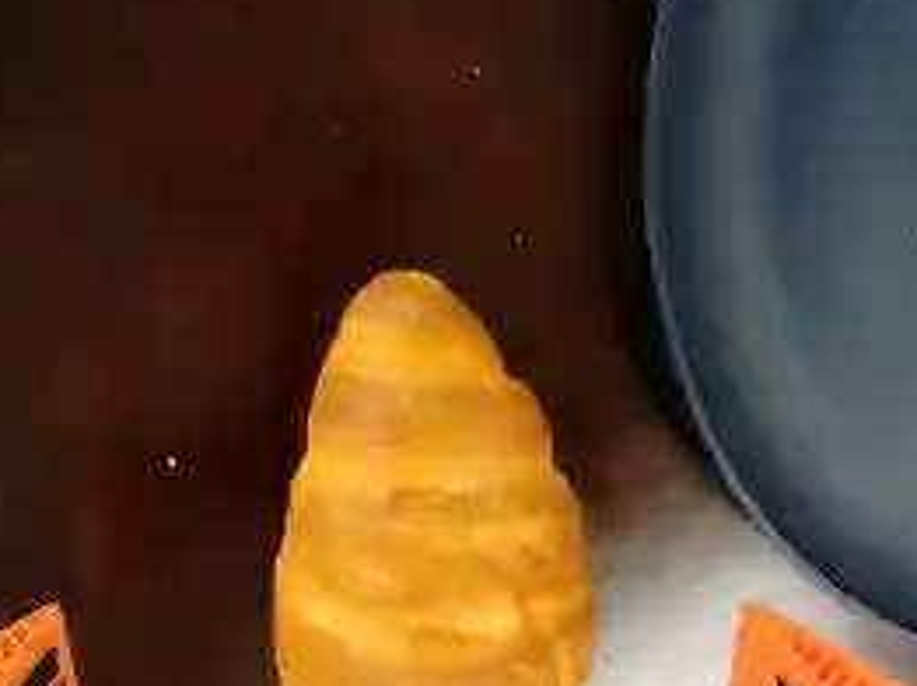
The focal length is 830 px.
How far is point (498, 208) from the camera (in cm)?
17.7
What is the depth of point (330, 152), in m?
0.171
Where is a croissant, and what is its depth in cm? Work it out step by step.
Location: (432, 596)
Edges: (274, 588), (589, 588)
Apparent span = 589 - 274 = 315 px
Actual span ~ 6.4 cm
Depth = focal length * actual span / apparent span = 830 * 6.4 / 315 = 16.9 cm
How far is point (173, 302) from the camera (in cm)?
17.8
